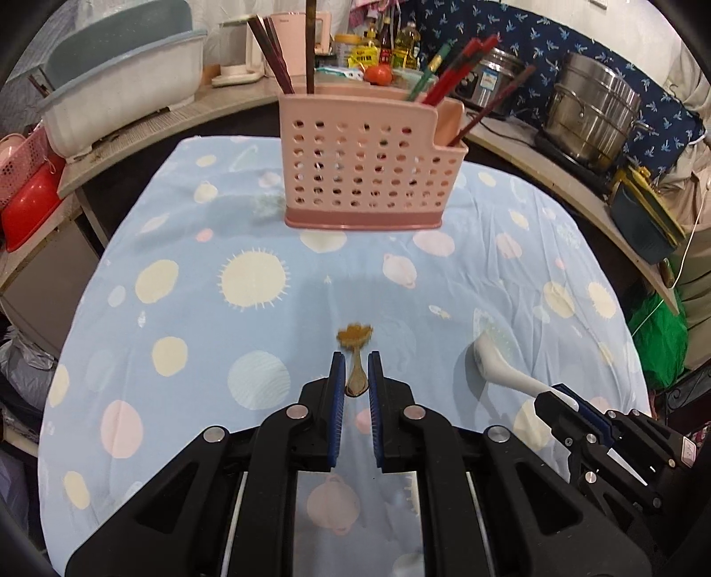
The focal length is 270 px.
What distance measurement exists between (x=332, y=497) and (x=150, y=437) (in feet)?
0.46

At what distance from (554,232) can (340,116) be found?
363 mm

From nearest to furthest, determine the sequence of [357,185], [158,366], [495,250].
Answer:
1. [158,366]
2. [357,185]
3. [495,250]

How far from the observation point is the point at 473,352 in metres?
0.22

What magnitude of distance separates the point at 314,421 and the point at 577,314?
0.33 meters

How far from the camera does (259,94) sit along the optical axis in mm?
473

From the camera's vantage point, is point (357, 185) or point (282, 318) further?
point (357, 185)

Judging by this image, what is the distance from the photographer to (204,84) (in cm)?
56.7

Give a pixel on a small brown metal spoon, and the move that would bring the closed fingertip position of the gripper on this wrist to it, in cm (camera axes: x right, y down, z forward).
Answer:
(355, 355), offset (0.0, 1.7, 7.7)

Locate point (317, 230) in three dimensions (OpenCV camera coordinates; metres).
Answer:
(-0.041, -0.062, 0.287)

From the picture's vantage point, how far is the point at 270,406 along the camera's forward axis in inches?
6.95

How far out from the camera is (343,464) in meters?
0.16

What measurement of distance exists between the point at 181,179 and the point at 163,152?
181mm

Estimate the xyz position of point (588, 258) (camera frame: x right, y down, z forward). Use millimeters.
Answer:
(372, -48, 319)

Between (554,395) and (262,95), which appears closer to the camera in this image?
(554,395)

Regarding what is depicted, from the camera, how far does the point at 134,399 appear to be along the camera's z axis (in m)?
0.15

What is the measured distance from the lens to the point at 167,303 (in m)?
0.21

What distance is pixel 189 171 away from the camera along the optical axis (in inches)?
12.95
